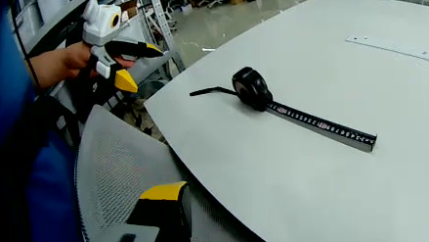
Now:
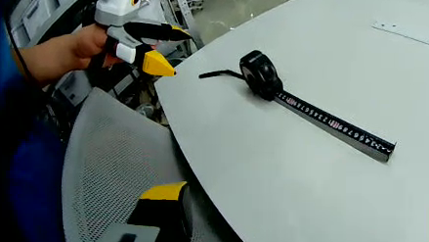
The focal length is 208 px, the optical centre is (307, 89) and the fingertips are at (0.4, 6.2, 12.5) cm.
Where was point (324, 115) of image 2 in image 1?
[313, 118]
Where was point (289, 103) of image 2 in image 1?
[280, 111]
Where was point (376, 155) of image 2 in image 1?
[361, 146]
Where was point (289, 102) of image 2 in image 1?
[280, 111]
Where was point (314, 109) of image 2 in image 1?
[303, 114]
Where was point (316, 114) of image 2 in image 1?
[305, 118]
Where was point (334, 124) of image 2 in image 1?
[322, 126]
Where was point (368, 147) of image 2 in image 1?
[354, 141]
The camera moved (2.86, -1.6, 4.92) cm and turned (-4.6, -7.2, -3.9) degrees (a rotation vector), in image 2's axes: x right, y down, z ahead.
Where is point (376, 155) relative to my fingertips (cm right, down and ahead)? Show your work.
In image 1: (361, 146)
Lens distortion: small
With the camera's turn undone = (361, 146) rotated by (4.6, 7.2, 3.9) degrees = (385, 135)
Shift in y = 135 - 155 = -20 px
Pixels from centre = 135 - 89 = 46 px
Depth = (focal length * move down - pixels from centre * move ahead) / shift = (208 * (-1.6) - 46 * 4.92) / (-20) = (-332.8 - 226.32) / (-20) = -559.12 / (-20) = 28.0 cm
Right of the camera: about 9.9 cm
Down from the camera: about 9.5 cm
Offset = (right, down, depth) - fingertips = (9.9, 9.5, 28.0) - (0.4, 6.2, 12.5) = (9.5, 3.3, 15.5) cm
If I closed now, would that point be between the fingertips? no
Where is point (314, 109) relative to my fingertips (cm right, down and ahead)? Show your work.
In image 1: (303, 114)
Lens distortion: small
With the camera's turn undone = (303, 114) rotated by (4.6, 7.2, 3.9) degrees = (328, 98)
Shift in x = 328 - 314 = 14 px
Pixels from centre = 328 - 307 = 21 px
Depth = (focal length * move right - pixels from centre * move ahead) / shift = (208 * 2.86 - 21 * 4.92) / 14 = (594.88 - 103.32) / 14 = 491.56 / 14 = 35.1 cm
Right of the camera = (x - centre x) * depth / focal length = (314 - 307) * 35.1 / 208 = 1.2 cm
Down from the camera = (y - centre y) * depth / focal length = (109 - 89) * 35.1 / 208 = 3.4 cm
Offset = (right, down, depth) - fingertips = (1.2, 3.4, 35.1) - (0.4, 6.2, 12.5) = (0.8, -2.8, 22.6) cm
If I closed now, would that point be between the fingertips? no
